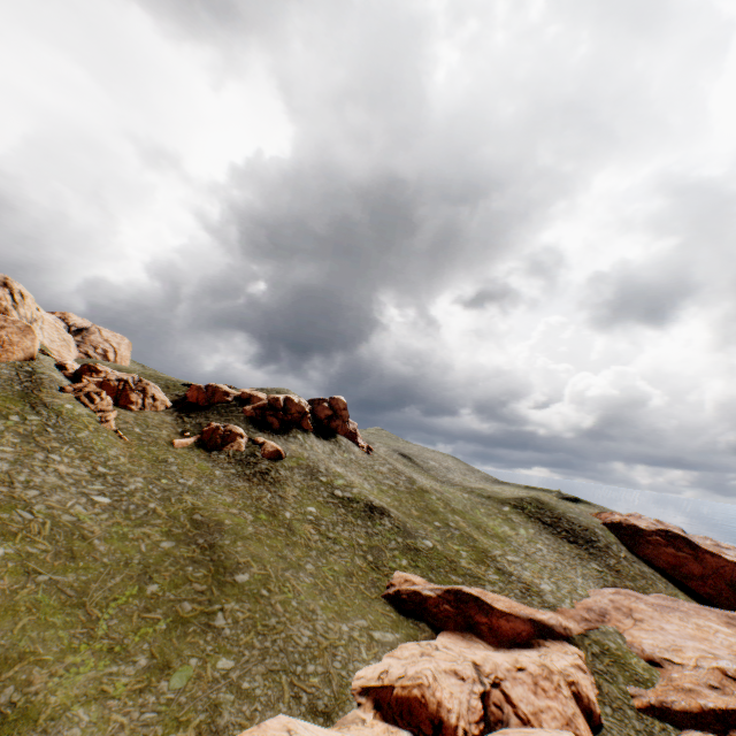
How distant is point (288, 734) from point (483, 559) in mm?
34838

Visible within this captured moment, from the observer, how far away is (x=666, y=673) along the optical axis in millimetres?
32562

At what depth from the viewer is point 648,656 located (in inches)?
1358

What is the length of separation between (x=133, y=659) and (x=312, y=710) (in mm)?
10587

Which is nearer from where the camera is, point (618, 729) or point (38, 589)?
point (38, 589)

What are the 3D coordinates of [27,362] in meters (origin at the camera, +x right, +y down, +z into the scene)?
(-44.33, -0.67, 47.84)

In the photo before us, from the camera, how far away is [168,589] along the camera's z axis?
26234mm

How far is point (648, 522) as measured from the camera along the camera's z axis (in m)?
69.5

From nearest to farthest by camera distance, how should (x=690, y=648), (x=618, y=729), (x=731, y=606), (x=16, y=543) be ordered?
(x=16, y=543), (x=618, y=729), (x=690, y=648), (x=731, y=606)

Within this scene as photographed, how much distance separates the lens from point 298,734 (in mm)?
15562

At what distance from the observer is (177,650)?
2220 centimetres

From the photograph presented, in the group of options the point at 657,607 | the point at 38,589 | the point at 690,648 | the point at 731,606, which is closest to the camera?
the point at 38,589

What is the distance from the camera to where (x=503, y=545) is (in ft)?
164

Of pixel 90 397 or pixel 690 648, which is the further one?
pixel 90 397

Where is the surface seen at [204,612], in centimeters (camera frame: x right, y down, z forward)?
(-1124, 1676, 2523)

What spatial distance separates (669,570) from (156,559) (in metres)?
72.6

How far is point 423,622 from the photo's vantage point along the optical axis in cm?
3225

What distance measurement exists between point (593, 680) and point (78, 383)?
210ft

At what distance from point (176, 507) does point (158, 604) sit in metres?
12.0

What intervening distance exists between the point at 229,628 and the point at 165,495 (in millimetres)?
17376

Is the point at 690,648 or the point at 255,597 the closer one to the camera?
the point at 255,597

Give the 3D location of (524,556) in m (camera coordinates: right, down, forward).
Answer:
(20.98, 25.13, 49.19)

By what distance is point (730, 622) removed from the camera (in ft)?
141
